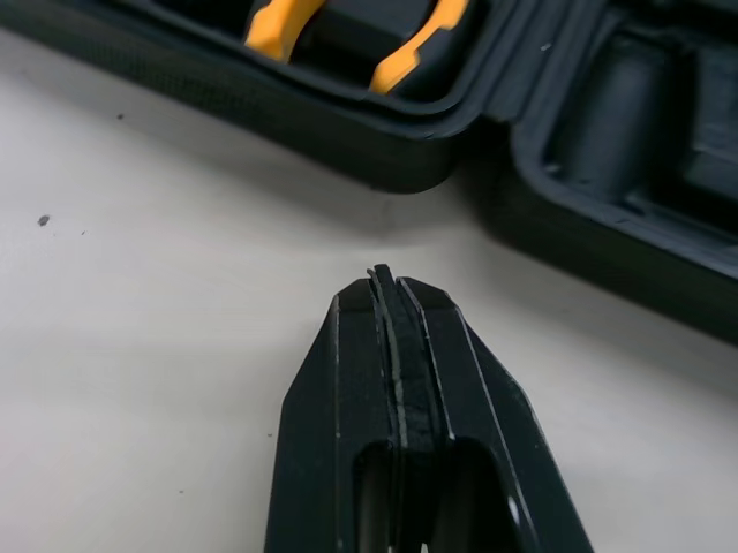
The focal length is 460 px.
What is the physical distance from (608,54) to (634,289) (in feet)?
0.202

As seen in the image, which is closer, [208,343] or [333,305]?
[333,305]

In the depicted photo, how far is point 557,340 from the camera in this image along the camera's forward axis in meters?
0.101

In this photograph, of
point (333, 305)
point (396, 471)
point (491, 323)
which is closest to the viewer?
point (396, 471)

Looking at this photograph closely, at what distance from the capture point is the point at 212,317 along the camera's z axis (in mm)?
109

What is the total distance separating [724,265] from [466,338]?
60mm

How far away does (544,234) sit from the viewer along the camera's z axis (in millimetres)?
103

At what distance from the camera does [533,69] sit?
106 mm

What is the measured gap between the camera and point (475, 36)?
116 millimetres

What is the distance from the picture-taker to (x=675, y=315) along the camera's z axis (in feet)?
0.341

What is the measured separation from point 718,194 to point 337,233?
3.36 inches

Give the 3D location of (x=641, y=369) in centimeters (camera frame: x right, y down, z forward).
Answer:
(6.0, 2.0, 9.8)

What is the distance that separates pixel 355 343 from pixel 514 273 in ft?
0.184

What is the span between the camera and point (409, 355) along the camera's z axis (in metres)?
0.066

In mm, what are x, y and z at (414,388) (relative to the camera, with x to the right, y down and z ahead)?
(6, 15, 61)

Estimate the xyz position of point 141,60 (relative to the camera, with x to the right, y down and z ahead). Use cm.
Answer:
(-6.5, -6.2, 12.8)

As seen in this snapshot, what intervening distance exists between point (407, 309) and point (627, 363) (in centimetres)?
5.8

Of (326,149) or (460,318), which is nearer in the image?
(460,318)

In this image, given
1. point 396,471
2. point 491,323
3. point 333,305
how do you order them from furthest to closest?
1. point 491,323
2. point 333,305
3. point 396,471

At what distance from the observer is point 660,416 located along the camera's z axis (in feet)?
0.307

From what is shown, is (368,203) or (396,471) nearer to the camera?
(396,471)

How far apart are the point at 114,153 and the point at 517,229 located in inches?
4.40

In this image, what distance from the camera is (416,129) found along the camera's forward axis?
0.332ft
